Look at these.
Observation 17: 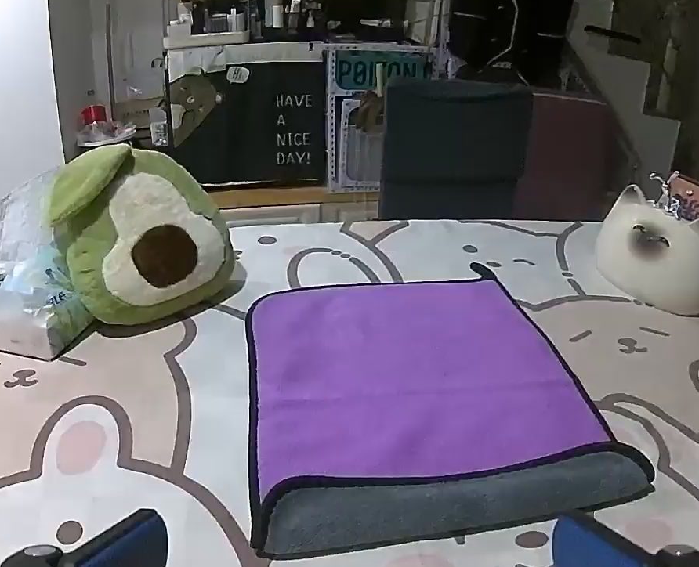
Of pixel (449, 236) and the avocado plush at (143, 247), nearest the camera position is the avocado plush at (143, 247).
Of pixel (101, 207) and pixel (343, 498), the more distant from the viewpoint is pixel (101, 207).
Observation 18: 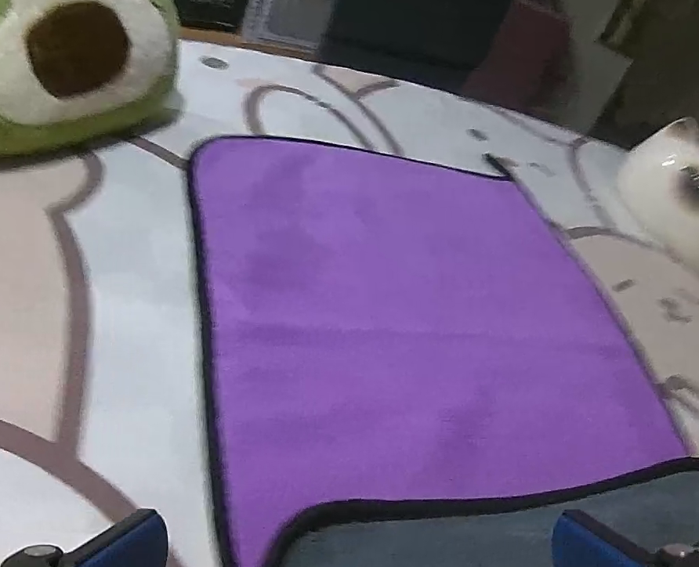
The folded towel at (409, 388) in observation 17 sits 48.7 centimeters from the camera.
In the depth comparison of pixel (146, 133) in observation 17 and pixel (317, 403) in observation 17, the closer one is pixel (317, 403) in observation 17.
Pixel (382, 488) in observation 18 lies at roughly 22.5 centimeters from the camera.
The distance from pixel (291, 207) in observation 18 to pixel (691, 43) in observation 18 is 314.7 centimeters.
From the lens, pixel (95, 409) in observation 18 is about 21.6 centimeters away.
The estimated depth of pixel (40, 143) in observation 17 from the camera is 197.8 centimeters.
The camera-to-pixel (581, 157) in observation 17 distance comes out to 211.2 centimeters.
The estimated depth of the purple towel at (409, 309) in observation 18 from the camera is 31.6 centimeters.
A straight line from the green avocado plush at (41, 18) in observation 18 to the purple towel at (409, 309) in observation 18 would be 27.0 centimeters long.
